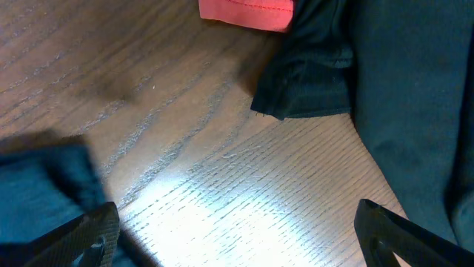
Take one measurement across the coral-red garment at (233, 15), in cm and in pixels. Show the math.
True size ≈ 5.4 cm
Edge pixels: (201, 15), (292, 15)
Size in the image = 292 − 201 = 91 px
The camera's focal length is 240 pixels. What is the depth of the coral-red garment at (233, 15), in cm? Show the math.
Distance = focal length × true size ÷ size in the image = 240 × 5.4 ÷ 91 = 14.2 cm
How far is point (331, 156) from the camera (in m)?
0.184
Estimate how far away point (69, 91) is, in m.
0.143
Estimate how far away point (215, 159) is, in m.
0.168
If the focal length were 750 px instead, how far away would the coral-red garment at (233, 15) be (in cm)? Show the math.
Distance = focal length × true size ÷ size in the image = 750 × 5.4 ÷ 91 = 44.5 cm
